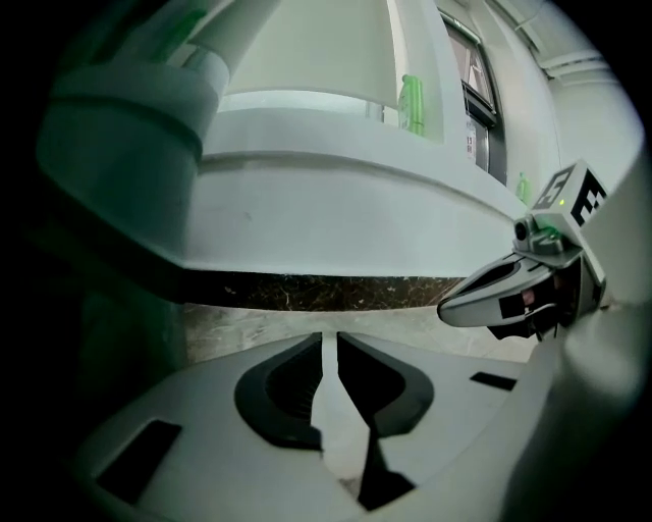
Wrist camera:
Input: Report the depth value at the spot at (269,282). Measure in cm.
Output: Its depth is about 31.2 centimeters.
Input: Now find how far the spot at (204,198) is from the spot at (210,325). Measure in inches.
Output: About 10.3 inches.
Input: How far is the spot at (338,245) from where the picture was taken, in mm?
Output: Approximately 318 millimeters.
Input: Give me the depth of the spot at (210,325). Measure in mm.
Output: About 254 millimeters from the camera.
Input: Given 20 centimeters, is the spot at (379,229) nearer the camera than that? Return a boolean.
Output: False
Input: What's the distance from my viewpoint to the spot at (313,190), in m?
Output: 0.281 meters or so.
